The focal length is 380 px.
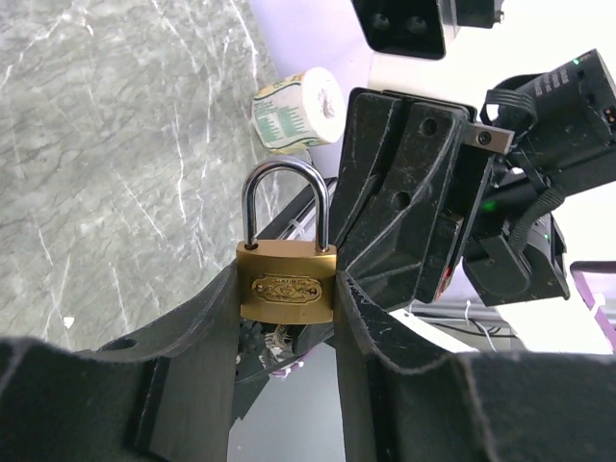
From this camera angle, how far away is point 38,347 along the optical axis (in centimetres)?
3.7

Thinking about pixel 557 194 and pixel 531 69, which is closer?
pixel 557 194

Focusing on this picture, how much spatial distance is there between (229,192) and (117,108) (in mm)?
159

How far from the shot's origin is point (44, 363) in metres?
0.038

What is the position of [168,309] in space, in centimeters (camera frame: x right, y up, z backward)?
(-14.5, -8.0, -39.5)

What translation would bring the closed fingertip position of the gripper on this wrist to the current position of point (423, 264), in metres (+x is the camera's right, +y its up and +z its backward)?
(0.065, 0.002, -0.042)

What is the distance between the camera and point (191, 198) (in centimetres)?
42.7

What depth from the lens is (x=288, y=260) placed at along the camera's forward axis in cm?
13.4

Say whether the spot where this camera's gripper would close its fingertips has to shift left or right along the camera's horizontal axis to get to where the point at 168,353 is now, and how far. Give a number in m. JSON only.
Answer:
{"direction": "left", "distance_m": 0.020}

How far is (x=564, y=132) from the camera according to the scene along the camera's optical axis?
0.203 metres

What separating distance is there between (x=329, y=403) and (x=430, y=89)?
0.573 metres

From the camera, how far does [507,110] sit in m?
0.215

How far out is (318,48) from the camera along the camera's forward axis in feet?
1.856

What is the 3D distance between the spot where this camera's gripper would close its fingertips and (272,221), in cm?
40.5

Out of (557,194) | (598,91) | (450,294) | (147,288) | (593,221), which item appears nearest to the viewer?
(598,91)

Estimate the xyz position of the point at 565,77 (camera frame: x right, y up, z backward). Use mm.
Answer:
(139, 84, -200)

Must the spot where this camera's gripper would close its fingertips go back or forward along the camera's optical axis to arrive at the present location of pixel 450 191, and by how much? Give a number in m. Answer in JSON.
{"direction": "forward", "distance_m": 0.039}

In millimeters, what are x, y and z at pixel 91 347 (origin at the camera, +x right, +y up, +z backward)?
(-189, -101, -328)

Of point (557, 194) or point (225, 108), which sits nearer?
point (557, 194)

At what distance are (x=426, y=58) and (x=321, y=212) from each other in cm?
10.3

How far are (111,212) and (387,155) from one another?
11.10 inches

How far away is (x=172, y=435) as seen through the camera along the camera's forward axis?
0.218ft

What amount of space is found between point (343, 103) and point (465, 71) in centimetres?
38.3

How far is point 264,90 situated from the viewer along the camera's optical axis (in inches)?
20.24

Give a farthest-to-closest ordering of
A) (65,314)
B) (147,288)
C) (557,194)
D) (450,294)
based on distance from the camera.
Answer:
(450,294) > (147,288) > (65,314) > (557,194)

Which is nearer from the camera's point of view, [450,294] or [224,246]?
[224,246]

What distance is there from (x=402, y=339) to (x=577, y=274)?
0.290m
